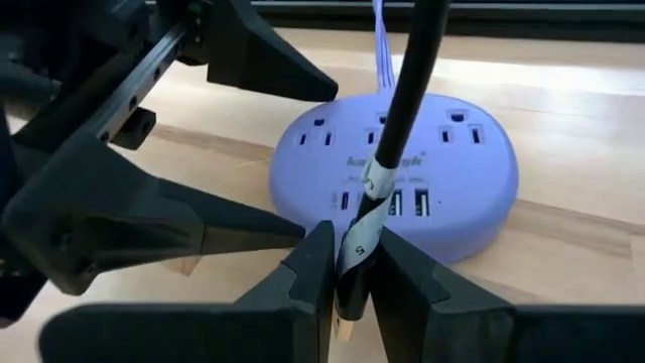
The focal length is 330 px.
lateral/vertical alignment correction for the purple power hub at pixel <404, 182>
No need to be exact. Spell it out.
One inch to the right and zero inches up
